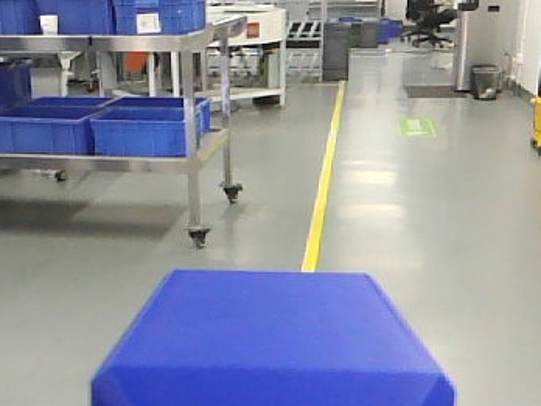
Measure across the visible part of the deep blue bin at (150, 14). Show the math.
Real size ≈ 39.1 cm
Edge pixels: (115, 14), (205, 14)
Size in pixels = 205 - 115 = 90 px
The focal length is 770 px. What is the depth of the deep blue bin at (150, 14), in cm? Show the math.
Depth = focal length · real size / size in pixels = 770 · 39.1 / 90 = 334.5 cm
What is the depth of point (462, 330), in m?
2.522
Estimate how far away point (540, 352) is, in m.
2.380
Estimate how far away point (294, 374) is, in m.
0.098
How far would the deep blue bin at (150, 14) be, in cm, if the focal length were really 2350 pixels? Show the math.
Depth = focal length · real size / size in pixels = 2350 · 39.1 / 90 = 1020.9 cm
